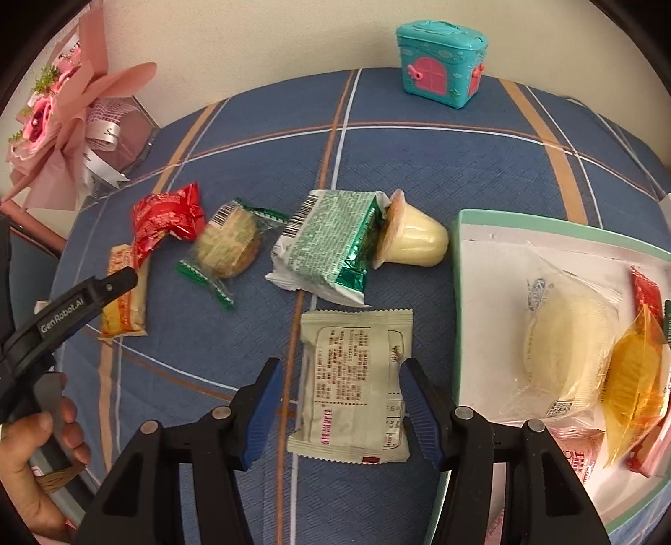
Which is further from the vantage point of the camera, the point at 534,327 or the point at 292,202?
the point at 292,202

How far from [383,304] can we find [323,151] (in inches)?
5.46

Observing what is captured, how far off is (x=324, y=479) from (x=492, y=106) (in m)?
0.36

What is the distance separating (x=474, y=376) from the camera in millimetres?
124

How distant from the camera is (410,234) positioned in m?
0.13

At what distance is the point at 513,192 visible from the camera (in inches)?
5.88

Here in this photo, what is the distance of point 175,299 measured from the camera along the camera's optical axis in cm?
18.4

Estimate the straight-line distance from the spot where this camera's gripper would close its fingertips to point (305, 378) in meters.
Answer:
0.03

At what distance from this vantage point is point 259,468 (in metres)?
0.13

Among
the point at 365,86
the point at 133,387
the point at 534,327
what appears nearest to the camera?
the point at 534,327

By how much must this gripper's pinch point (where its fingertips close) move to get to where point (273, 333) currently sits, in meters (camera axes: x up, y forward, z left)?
(0.012, 0.029, 0.043)

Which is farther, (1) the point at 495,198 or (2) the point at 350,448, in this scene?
(1) the point at 495,198

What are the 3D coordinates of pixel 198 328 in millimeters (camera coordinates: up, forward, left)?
(-24, 171, 106)

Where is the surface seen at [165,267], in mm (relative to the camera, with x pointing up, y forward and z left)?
(26, 197, 161)

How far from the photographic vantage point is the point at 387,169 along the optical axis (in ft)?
0.57

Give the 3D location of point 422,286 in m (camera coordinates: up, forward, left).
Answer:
(0.005, 0.147, -0.048)

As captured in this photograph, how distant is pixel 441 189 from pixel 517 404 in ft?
0.49

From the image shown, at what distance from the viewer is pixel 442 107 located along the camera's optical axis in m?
0.19

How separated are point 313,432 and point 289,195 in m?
0.16

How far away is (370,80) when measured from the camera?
22.5 centimetres

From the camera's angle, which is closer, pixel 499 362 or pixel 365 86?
pixel 499 362

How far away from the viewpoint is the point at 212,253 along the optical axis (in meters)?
0.16

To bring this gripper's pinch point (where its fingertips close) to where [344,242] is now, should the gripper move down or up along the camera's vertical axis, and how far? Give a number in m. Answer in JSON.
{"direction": "up", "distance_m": 0.063}

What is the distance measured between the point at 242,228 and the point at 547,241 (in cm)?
20.8

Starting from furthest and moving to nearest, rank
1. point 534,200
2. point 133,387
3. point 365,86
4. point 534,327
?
point 365,86
point 133,387
point 534,200
point 534,327

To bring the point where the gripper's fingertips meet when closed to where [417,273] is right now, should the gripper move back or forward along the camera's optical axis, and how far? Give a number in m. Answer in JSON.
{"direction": "forward", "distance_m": 0.021}

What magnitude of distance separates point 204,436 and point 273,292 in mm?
114
